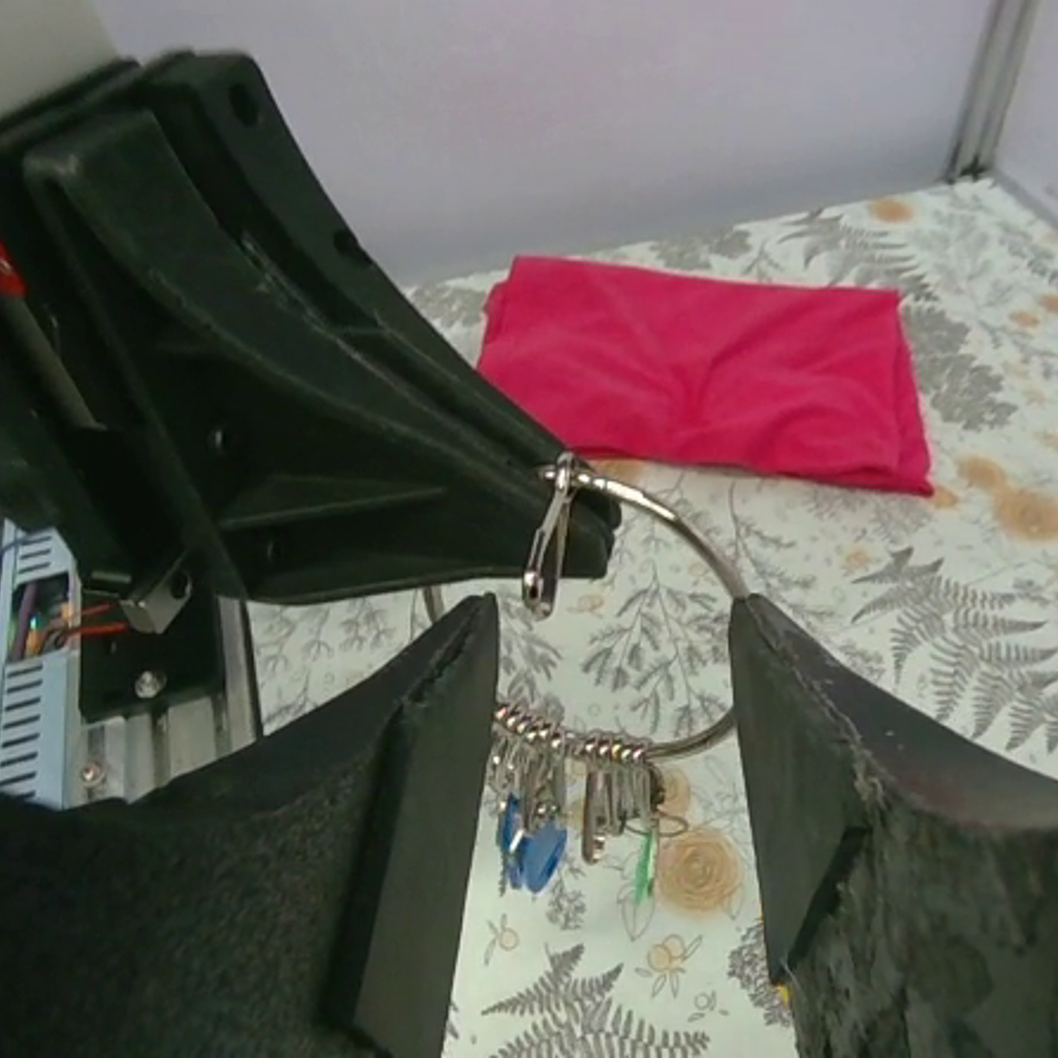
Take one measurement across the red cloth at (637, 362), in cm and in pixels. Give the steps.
Physical span ~ 30.1 cm
Endpoints: (484, 345), (915, 393)
Span in the image = sqrt((915 - 484)**2 + (393 - 345)**2) = 434 px
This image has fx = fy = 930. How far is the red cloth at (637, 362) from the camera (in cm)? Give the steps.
Depth = focal length * physical span / span in the image = 930 * 30.1 / 434 = 64.5 cm
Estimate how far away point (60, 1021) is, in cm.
3.9
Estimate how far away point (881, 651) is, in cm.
51.1
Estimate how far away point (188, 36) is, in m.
0.625
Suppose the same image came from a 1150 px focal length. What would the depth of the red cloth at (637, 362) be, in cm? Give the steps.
Depth = focal length * physical span / span in the image = 1150 * 30.1 / 434 = 79.8 cm
